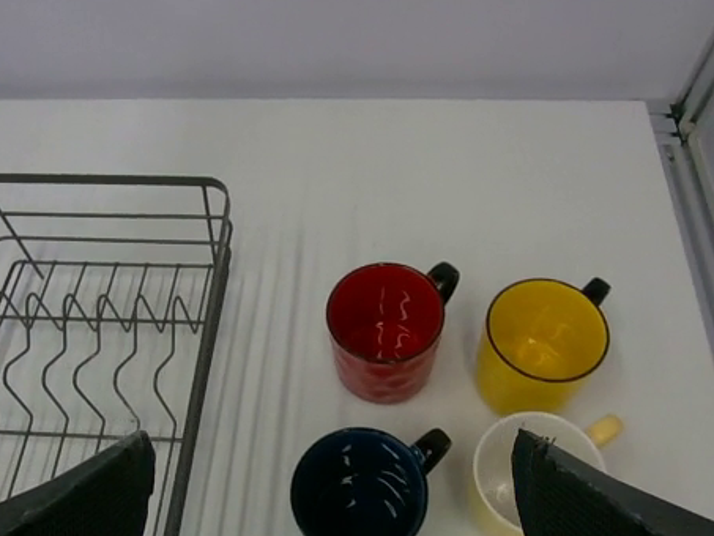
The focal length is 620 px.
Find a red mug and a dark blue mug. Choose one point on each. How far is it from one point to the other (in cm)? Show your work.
Red mug: pixel (386, 306), depth: about 50.3 cm
Dark blue mug: pixel (358, 489), depth: about 44.9 cm
Offset in the image plane: about 14.0 cm
Depth offset = 50.3 - 44.9 = 5.4 cm
Total distance = sqrt(offset in the image plane^2 + depth offset^2) = sqrt(14.0^2 + 5.4^2) = 15.0 cm
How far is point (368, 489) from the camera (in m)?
0.45
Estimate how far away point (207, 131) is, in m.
0.68
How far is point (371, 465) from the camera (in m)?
0.43
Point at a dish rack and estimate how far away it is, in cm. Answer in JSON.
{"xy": [49, 303], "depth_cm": 57.6}
